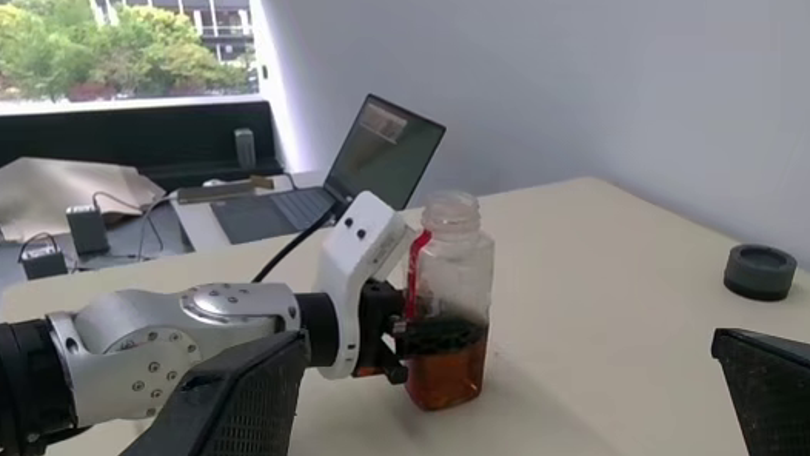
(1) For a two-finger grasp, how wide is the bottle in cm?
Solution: about 5.8 centimeters
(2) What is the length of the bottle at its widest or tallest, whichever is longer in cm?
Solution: about 15.3 centimeters
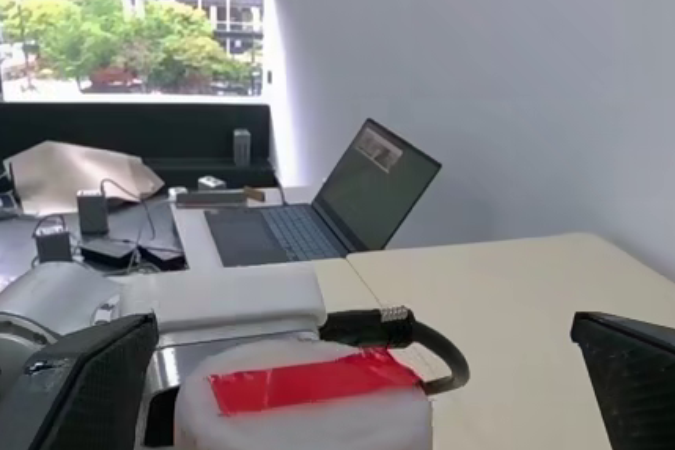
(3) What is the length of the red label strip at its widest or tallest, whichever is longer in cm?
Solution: about 3.0 centimeters
